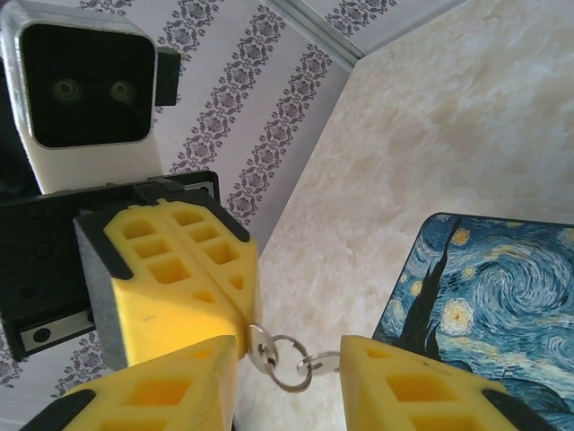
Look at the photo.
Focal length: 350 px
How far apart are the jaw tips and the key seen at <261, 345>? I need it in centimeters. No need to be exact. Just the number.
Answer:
1
